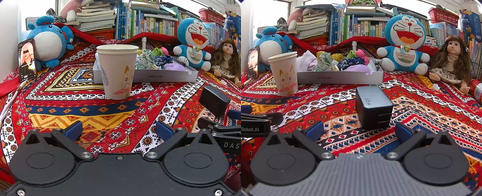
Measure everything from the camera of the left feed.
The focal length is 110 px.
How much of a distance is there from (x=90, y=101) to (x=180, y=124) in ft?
0.53

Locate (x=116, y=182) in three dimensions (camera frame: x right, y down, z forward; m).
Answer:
(-0.001, 0.040, 0.039)

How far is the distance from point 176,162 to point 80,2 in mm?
667

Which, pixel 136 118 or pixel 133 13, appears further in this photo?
pixel 133 13

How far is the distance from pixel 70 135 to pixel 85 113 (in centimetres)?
7.4

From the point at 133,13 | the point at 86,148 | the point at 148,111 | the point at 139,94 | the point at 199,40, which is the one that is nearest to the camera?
the point at 86,148

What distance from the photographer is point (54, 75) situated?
32.1cm

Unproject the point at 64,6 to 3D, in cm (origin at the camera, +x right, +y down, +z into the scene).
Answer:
(-28.9, -46.6, 39.9)

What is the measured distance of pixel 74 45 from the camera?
497mm

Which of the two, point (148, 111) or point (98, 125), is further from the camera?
point (148, 111)

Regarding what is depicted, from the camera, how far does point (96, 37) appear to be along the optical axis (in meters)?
0.49

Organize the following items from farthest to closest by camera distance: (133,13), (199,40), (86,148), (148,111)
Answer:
(133,13)
(199,40)
(148,111)
(86,148)

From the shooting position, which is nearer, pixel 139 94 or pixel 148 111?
pixel 148 111

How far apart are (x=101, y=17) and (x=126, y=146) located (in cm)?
53.7

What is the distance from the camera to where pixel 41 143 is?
6.1 cm

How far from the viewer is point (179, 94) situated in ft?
0.75

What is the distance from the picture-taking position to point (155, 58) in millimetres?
337

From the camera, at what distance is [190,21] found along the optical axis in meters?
0.33

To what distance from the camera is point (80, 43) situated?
19.34 inches

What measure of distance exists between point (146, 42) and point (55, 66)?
0.46 m

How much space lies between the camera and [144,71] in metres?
0.25

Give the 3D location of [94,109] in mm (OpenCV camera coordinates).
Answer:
(-42, 25, 185)

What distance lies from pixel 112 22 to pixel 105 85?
0.41 m
